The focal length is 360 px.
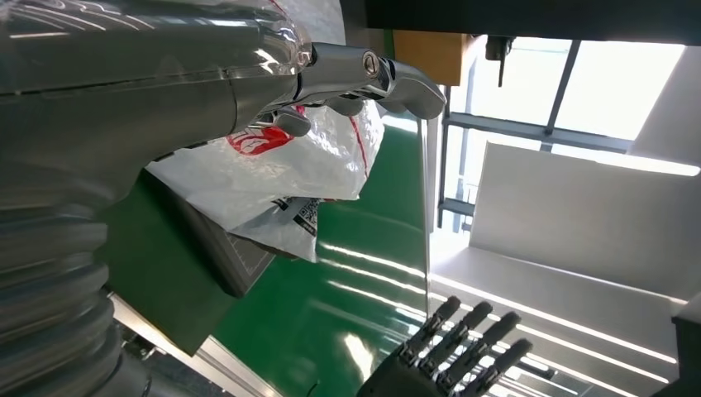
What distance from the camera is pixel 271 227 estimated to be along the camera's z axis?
29.5 centimetres

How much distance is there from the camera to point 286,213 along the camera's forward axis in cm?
29.7
